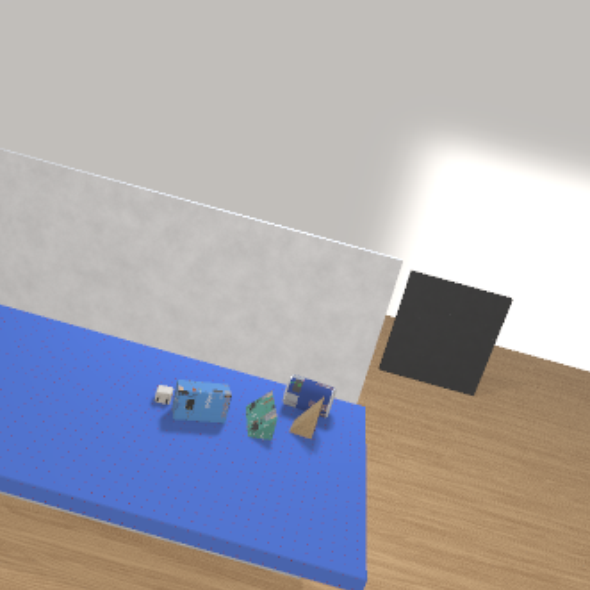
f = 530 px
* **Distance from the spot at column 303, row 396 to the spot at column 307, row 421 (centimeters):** 9.5
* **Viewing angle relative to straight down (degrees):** 75
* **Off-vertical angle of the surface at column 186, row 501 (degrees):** 90
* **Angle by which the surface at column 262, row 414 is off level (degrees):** 45
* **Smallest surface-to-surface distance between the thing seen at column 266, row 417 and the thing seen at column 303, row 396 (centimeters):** 3.8
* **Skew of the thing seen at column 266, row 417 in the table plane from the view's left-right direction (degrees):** 83
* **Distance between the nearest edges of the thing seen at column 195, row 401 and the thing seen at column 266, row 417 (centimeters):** 4.6
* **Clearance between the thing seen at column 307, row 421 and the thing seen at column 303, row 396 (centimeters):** 3.1
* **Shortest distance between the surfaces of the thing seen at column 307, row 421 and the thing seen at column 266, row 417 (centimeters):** 4.1
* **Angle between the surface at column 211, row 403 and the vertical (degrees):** 1
